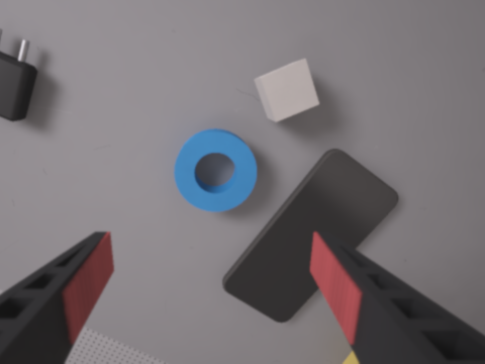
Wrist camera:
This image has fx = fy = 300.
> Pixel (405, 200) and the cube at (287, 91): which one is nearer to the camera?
the cube at (287, 91)
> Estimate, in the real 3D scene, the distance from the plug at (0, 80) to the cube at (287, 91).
0.196 m
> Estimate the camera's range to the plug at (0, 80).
0.193 m
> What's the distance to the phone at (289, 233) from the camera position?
0.260 m
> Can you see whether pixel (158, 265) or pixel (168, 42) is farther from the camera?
pixel (158, 265)
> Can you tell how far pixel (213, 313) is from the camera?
0.286 m
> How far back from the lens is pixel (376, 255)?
0.285 m
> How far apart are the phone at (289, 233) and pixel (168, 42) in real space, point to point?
0.176 m
